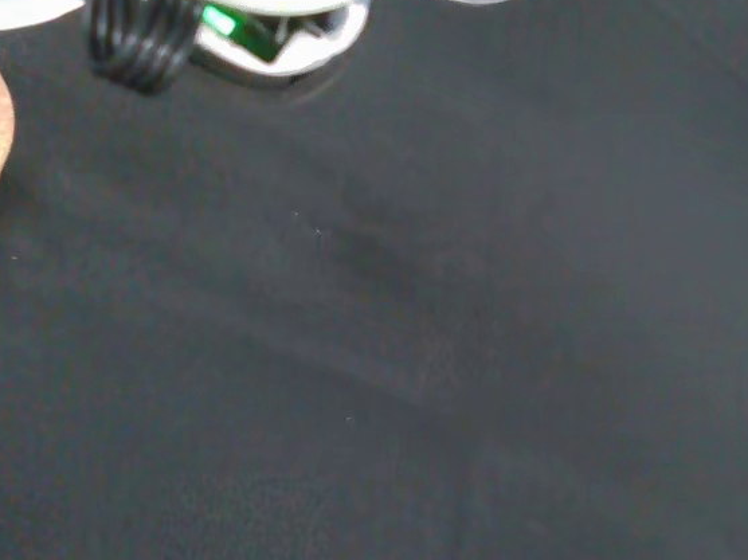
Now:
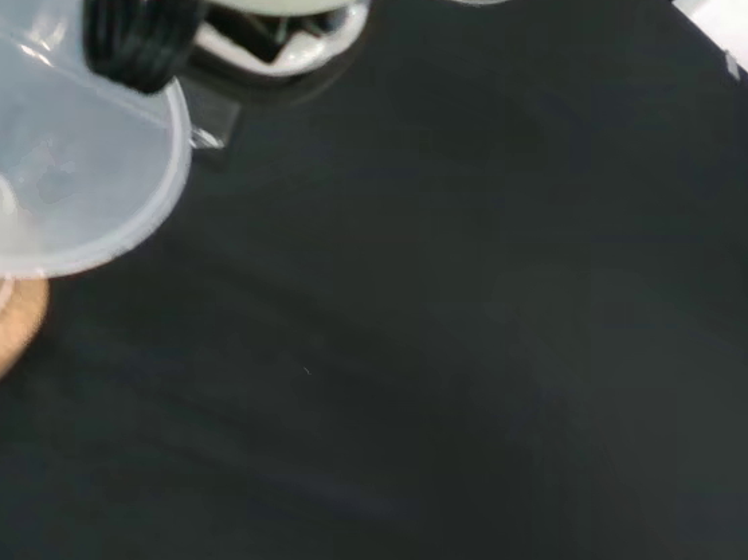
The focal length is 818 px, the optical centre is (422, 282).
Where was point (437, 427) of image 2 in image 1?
[463, 302]
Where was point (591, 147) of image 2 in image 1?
[628, 7]
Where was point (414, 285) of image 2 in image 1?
[436, 149]
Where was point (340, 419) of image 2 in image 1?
[358, 290]
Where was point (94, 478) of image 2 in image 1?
[83, 344]
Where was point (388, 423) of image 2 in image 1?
[411, 296]
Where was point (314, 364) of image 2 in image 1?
[328, 230]
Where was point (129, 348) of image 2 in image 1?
[117, 203]
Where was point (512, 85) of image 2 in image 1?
out of view
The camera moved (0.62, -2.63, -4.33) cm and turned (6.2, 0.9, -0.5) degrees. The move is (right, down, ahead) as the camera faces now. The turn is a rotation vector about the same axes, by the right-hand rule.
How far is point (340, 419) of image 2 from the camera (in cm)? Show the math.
Match in image 1: (358, 290)
Lens distortion: small
With the camera's turn undone = (358, 290) rotated by (-6.2, -0.9, 0.5) degrees = (344, 378)
Disparity in y = 378 − 419 = -41 px
Pixels from centre = 378 − 282 = 96 px
Depth = (focal length × move down − pixels from centre × move ahead) / disparity = (818 × (-2.63) − 96 × (-4.33)) / (-41) = (-2151.34 − (-415.68)) / (-41) = -1735.66 / (-41) = 42.3 cm
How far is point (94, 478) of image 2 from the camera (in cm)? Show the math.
Match in image 1: (83, 344)
Lens distortion: small
With the camera's turn undone = (83, 344) rotated by (-6.2, -0.9, 0.5) degrees = (62, 432)
Disparity in y = 432 − 478 = -46 px
Pixels from centre = 432 − 282 = 150 px
Depth = (focal length × move down − pixels from centre × move ahead) / disparity = (818 × (-2.63) − 150 × (-4.33)) / (-46) = (-2151.34 − (-649.5)) / (-46) = -1501.84 / (-46) = 32.6 cm
